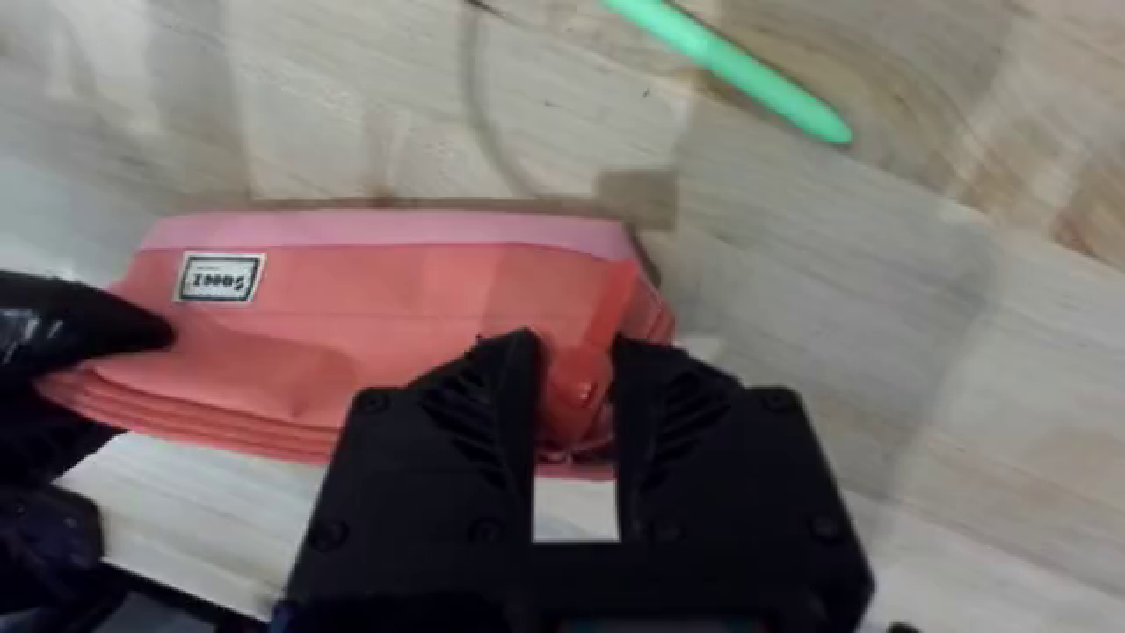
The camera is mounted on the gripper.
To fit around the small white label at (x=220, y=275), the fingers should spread 1.9 cm.
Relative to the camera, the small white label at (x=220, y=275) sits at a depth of 24.5 cm.
